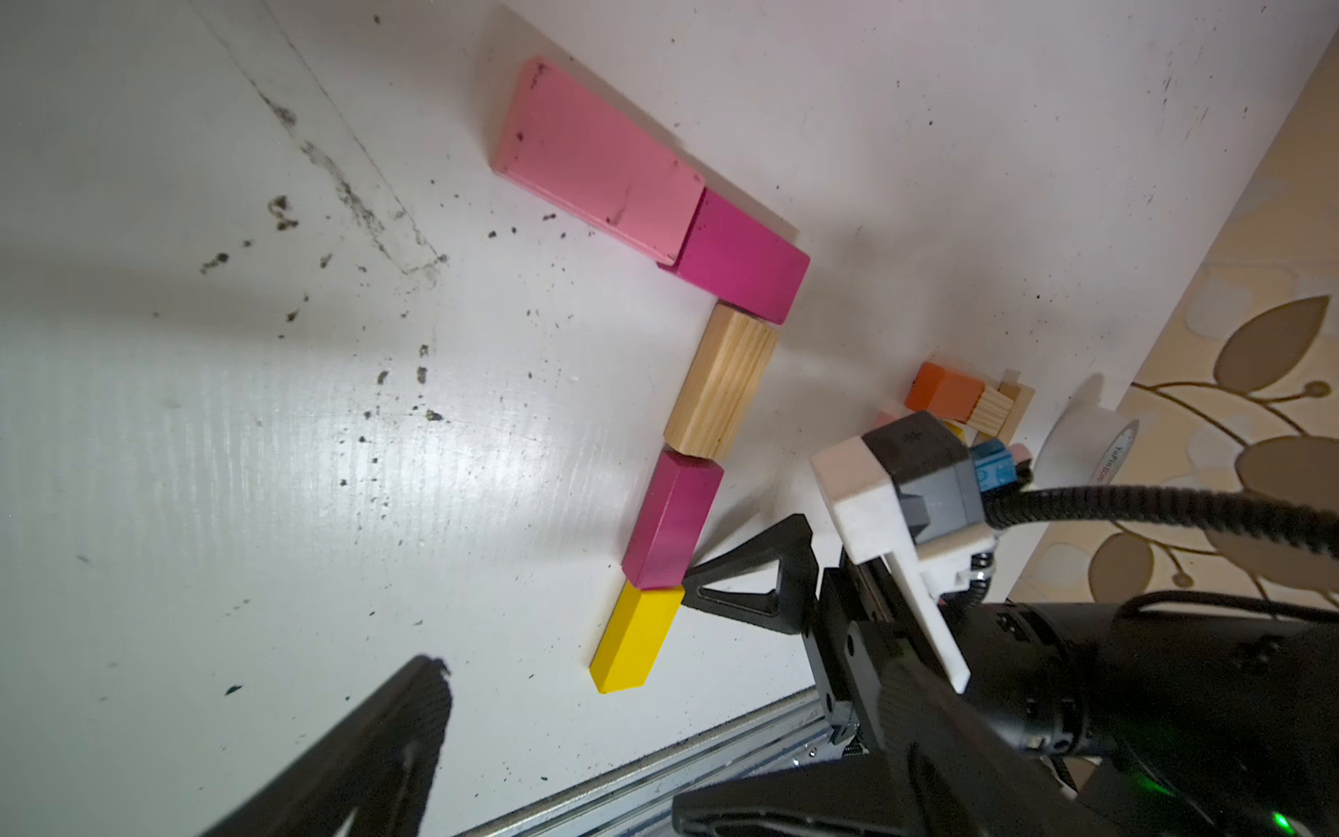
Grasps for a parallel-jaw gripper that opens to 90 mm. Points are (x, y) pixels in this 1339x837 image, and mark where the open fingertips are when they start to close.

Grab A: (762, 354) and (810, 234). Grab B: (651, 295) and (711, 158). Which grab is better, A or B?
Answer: B

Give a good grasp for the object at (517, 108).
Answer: [[647, 299], [708, 148]]

